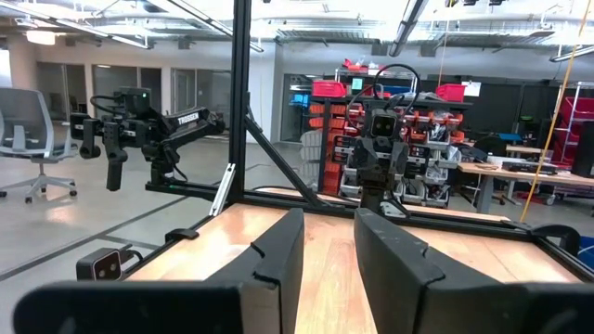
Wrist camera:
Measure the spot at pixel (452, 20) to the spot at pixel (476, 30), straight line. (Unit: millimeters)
~365 millimeters
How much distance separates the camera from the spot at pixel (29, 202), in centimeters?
~289.8 centimeters
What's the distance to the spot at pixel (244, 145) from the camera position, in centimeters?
~79.6 centimeters
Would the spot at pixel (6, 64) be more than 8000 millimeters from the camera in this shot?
no
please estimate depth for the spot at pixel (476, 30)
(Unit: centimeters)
~427.6 centimeters
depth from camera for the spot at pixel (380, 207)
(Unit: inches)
~29.5 inches
